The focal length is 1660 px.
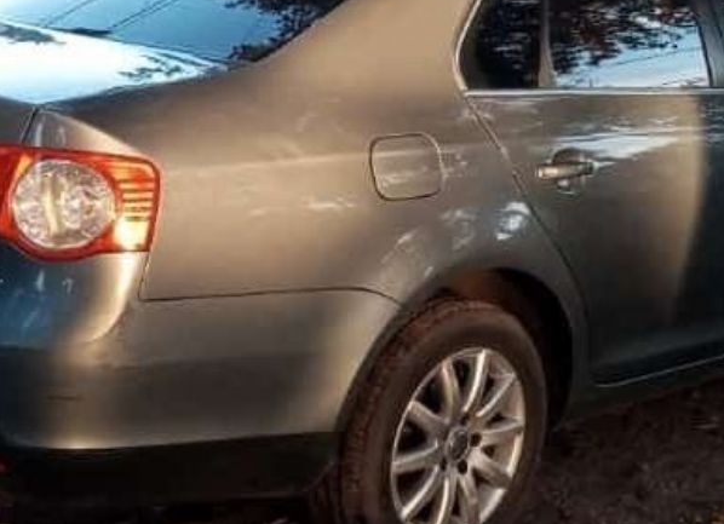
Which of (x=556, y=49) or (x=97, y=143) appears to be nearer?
(x=97, y=143)

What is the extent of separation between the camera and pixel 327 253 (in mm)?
3597

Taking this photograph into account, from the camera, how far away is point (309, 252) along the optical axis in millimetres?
3566

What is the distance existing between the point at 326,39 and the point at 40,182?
2.59 ft

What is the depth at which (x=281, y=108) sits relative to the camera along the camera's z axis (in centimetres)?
361

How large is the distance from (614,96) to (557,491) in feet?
3.74

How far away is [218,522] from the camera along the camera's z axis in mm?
4332

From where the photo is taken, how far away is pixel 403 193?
3.75 meters

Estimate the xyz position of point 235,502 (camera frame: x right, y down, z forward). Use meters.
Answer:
(-0.33, 0.63, 4.37)

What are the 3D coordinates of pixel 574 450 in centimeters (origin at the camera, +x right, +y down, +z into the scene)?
(64, 57, 500)

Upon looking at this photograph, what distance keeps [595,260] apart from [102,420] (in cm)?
145

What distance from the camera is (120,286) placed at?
132 inches

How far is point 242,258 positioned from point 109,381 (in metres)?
0.38

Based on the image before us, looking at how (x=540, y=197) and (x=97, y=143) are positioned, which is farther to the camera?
(x=540, y=197)

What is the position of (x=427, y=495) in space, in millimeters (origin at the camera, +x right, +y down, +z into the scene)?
(158, 560, 3992)

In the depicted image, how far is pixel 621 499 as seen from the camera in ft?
15.2

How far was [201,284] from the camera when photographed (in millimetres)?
3435

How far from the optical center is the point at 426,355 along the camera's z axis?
383cm

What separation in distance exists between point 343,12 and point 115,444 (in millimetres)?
1148

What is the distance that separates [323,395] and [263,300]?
0.27 m

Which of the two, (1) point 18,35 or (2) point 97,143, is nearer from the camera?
(2) point 97,143
